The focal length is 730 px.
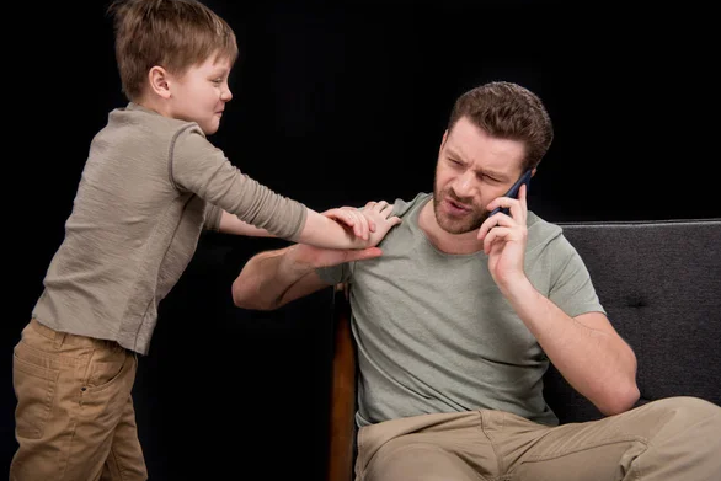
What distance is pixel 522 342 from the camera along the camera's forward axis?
1.83 meters

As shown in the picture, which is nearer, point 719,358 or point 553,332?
point 553,332

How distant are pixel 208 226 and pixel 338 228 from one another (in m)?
0.39

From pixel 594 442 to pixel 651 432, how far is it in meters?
0.14

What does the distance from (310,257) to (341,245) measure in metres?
0.12

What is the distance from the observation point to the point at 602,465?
1.55 m

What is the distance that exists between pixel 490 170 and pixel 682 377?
2.84 ft

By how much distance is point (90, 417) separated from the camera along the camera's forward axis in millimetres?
1596

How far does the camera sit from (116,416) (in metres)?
1.68

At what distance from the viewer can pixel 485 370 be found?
1822 millimetres

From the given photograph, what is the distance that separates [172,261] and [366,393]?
0.60 m

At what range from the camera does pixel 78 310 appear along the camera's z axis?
1579mm

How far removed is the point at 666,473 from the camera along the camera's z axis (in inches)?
55.4

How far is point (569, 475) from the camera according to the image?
5.22 ft

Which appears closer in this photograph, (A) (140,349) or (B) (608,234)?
(A) (140,349)

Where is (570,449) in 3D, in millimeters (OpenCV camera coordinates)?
(467, 465, 1628)

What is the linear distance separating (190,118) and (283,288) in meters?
0.52

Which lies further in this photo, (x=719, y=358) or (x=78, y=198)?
(x=719, y=358)

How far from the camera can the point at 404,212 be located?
1972mm

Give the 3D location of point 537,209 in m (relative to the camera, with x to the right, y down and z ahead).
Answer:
(0.61, -0.11, 2.51)

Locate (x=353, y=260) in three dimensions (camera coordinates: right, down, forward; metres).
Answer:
(-0.02, 0.05, 1.82)
